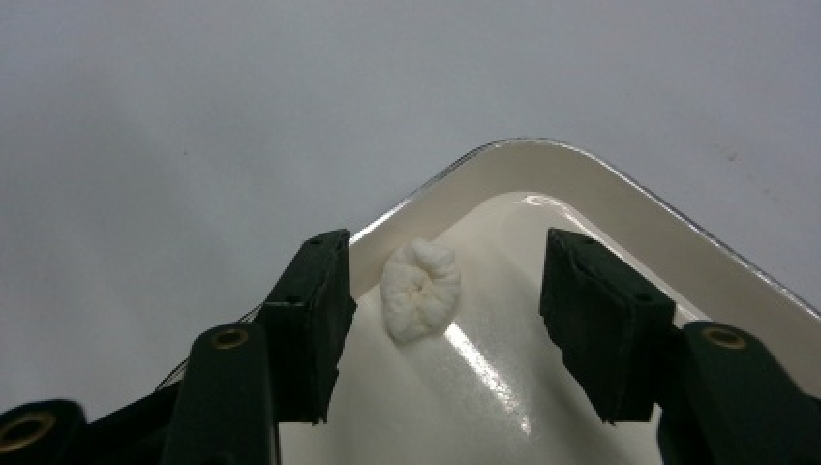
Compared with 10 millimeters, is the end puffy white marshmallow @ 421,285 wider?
Yes.
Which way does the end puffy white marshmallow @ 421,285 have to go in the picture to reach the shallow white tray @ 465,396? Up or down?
Down.
